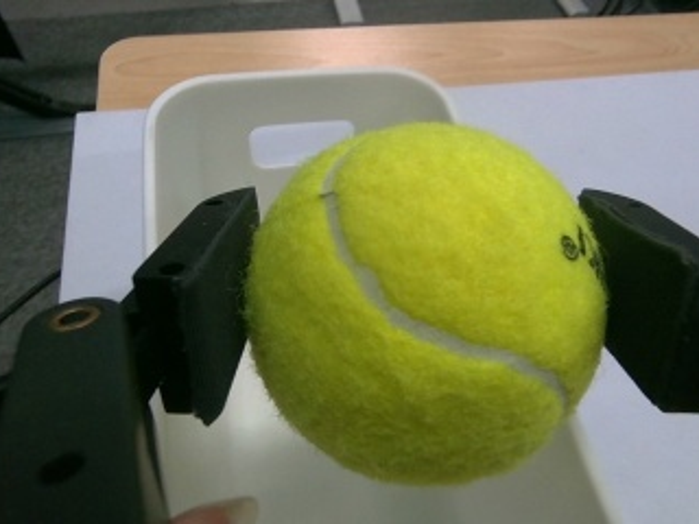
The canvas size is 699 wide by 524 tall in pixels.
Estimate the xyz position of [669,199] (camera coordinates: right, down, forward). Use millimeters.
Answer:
(192, -37, 268)

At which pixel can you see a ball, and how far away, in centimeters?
(420, 300), 5.8 centimeters

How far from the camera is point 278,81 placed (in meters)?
0.163

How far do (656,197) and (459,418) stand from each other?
0.277 metres

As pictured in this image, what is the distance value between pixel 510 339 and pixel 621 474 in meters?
0.177

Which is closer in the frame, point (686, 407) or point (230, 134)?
point (686, 407)

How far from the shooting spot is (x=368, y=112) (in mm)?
176

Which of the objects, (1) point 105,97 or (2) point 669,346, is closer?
(2) point 669,346

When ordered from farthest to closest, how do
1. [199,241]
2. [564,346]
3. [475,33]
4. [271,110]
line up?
[475,33]
[271,110]
[199,241]
[564,346]

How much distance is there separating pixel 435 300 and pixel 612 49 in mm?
429

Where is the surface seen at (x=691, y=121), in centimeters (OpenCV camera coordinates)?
(23.6, -9.7, 30.8)

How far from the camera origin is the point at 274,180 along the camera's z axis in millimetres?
199

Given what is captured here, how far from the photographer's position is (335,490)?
7.06 inches

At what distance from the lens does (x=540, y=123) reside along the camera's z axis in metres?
0.295

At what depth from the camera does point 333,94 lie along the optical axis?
0.558 feet

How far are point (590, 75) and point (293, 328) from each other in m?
0.389

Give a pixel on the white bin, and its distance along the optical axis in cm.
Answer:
(202, 140), 17.4 cm

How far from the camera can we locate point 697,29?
0.408 m

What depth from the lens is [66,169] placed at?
1.128 meters
